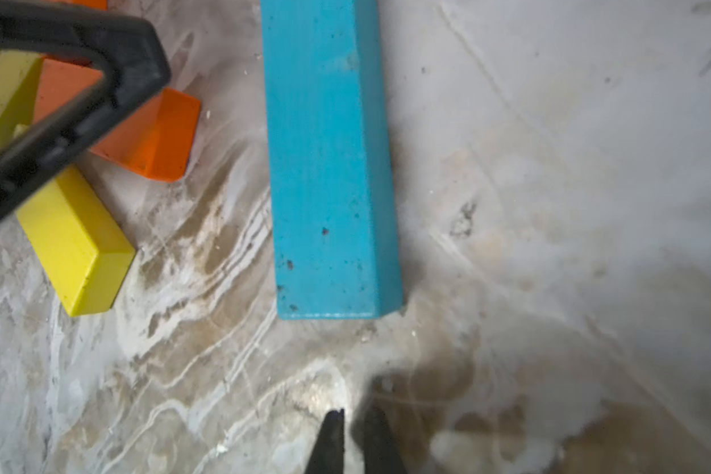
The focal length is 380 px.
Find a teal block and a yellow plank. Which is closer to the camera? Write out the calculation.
Teal block: at (335, 223), depth ≈ 8.9 cm
Yellow plank: at (85, 252), depth ≈ 13.9 cm
Comparison: 8.9 < 13.9
Closer to the camera: teal block
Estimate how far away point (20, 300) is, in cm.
19.2
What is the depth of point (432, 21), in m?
0.096
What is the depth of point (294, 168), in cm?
9.5
